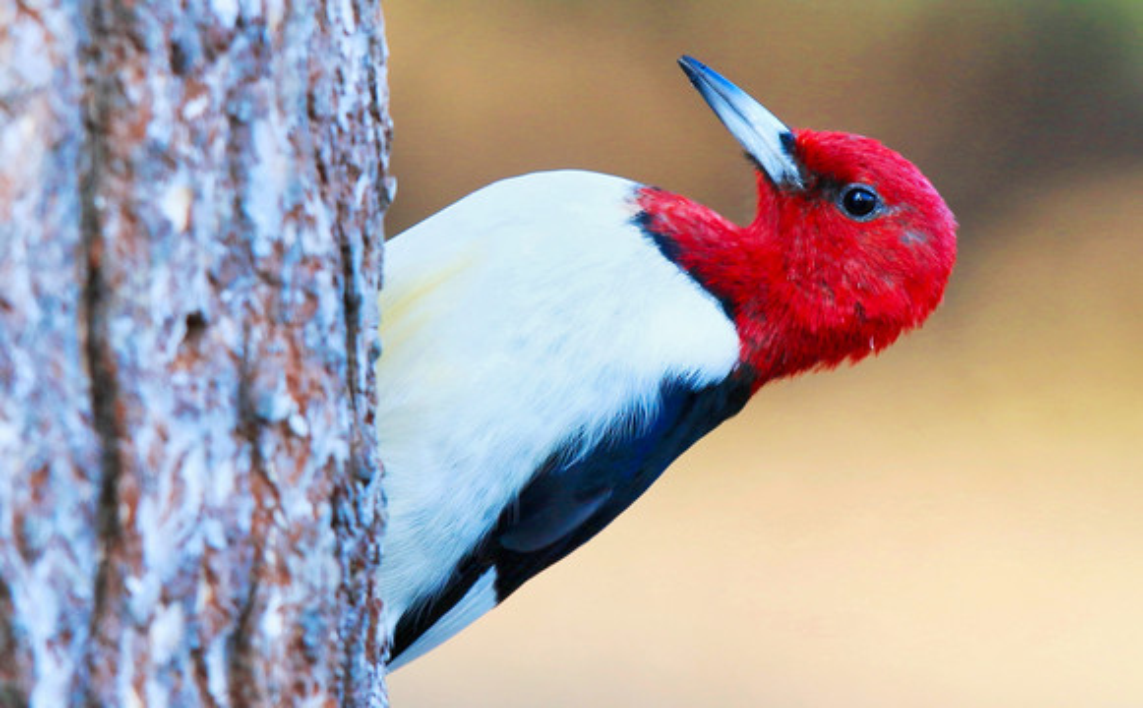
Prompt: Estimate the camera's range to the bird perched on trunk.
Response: Roughly 31.5 cm from the viewpoint.

